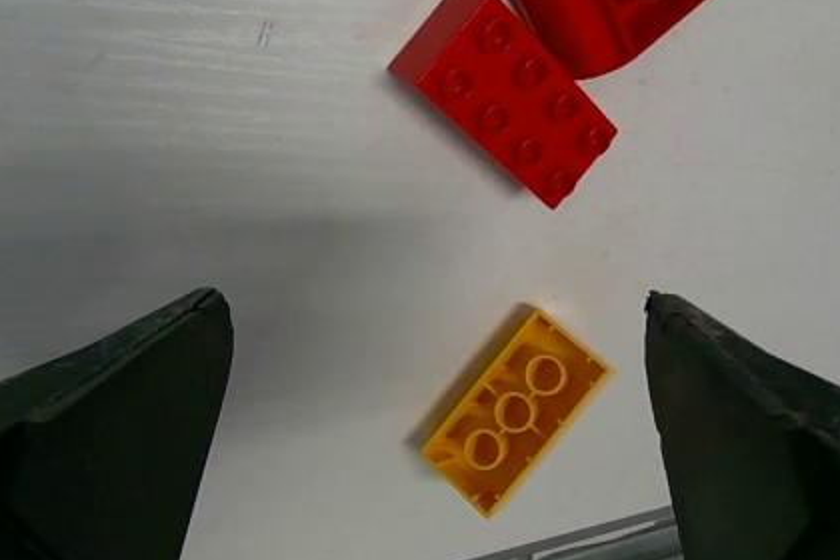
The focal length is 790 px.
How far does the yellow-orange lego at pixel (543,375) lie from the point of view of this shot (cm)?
26.5 centimetres

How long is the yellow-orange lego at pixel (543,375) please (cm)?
6.4 centimetres

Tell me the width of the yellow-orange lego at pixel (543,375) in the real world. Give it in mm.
33 millimetres

